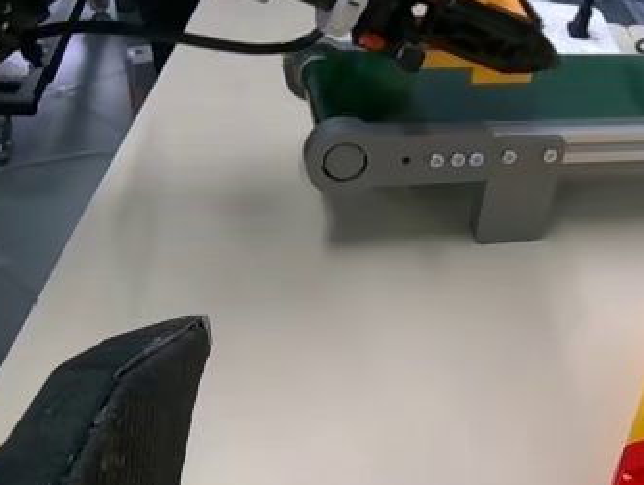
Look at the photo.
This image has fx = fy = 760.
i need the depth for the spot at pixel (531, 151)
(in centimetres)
38.1 centimetres.
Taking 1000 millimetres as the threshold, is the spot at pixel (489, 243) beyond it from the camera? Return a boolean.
False
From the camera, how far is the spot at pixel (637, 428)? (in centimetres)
27.3 centimetres.
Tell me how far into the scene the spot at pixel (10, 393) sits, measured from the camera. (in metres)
0.321 metres.
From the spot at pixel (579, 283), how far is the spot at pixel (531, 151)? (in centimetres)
7.6 centimetres.
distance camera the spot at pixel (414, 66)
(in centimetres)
35.8 centimetres.
